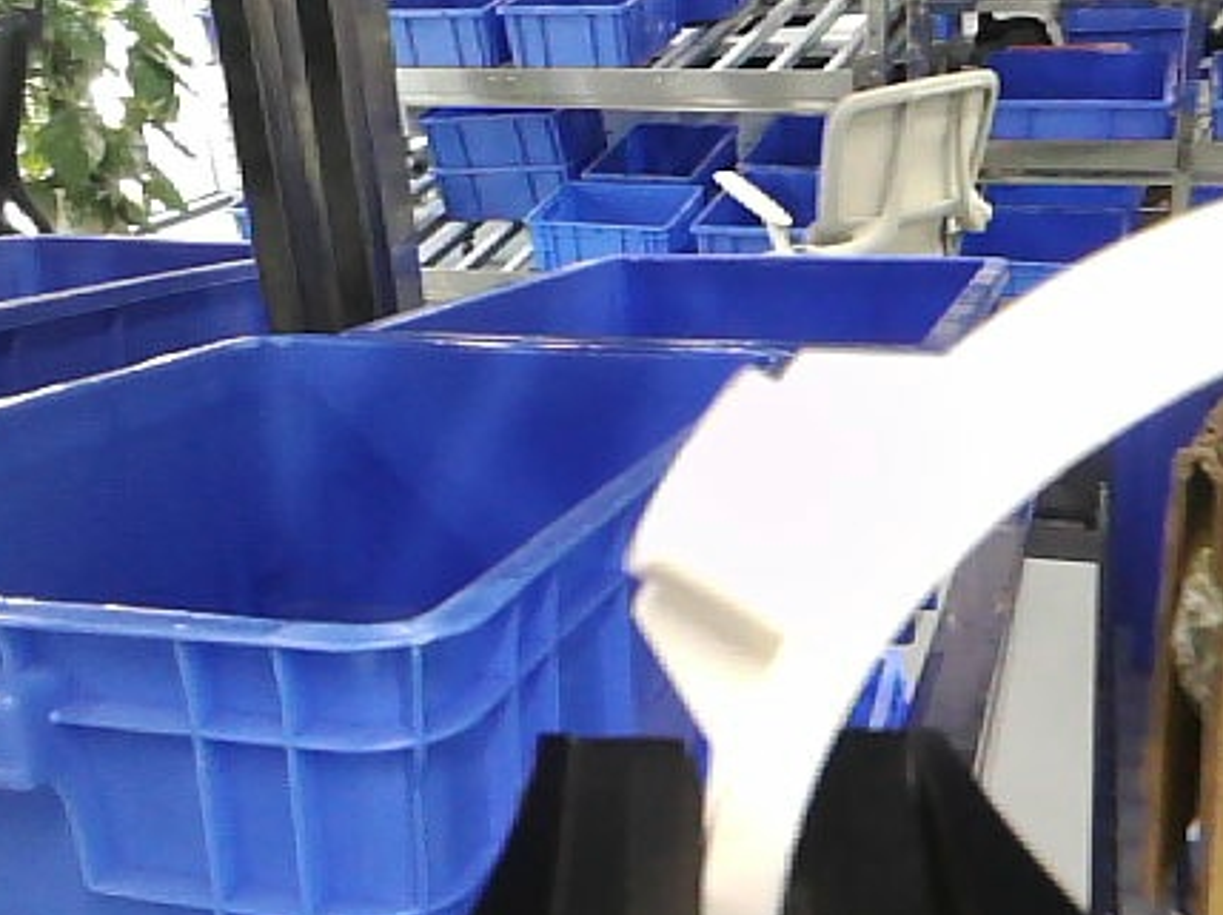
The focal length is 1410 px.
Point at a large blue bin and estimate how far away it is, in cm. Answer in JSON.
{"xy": [645, 300], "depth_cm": 118.9}
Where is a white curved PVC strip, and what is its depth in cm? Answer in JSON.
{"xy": [831, 491], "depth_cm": 10.3}
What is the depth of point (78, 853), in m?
0.377
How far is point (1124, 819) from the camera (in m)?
0.599
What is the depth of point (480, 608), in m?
0.349
